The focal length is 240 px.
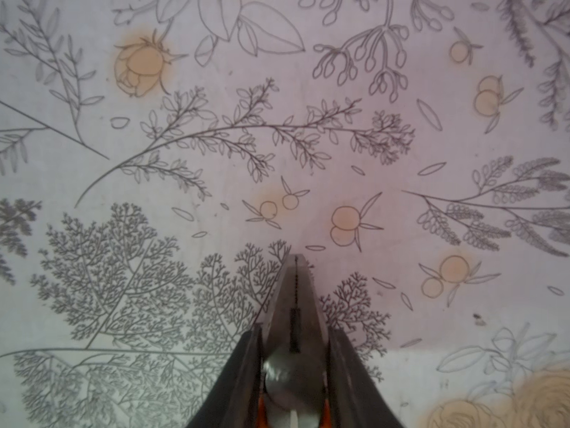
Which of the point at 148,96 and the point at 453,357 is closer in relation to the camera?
the point at 148,96

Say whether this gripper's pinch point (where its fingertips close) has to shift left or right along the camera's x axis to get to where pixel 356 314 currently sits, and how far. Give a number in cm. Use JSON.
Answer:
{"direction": "right", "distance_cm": 2.8}

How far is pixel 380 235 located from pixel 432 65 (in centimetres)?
6.2

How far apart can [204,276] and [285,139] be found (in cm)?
6.1

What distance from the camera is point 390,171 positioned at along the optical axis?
92 mm

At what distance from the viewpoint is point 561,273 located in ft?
0.332

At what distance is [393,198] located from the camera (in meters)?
0.094

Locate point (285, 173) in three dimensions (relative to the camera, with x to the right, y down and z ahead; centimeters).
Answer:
(0.0, -1.5, 9.2)

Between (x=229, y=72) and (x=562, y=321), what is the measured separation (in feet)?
0.566

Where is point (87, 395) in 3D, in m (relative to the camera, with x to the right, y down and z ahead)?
(-0.086, 0.074, 0.109)

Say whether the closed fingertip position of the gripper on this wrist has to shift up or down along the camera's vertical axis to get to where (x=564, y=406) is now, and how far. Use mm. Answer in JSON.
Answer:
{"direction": "down", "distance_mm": 37}

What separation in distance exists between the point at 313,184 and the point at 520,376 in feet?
0.424

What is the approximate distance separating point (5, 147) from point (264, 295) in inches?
4.28

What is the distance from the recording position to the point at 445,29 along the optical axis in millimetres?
84

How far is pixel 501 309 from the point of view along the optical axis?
0.340 ft

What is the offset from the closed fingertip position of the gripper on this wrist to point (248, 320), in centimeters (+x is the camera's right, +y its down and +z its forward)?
(-1.9, -0.7, 0.7)

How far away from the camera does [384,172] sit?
92mm

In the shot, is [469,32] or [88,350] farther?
[88,350]

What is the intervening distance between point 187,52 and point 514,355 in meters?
0.182

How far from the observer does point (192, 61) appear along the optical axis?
0.279 ft

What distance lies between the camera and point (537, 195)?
3.73 inches

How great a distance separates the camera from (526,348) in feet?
0.353

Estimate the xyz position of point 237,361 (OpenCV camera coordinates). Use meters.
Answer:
(-0.015, 0.044, 0.078)

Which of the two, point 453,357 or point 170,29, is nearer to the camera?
point 170,29

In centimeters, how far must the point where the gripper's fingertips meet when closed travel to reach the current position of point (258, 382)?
1.8
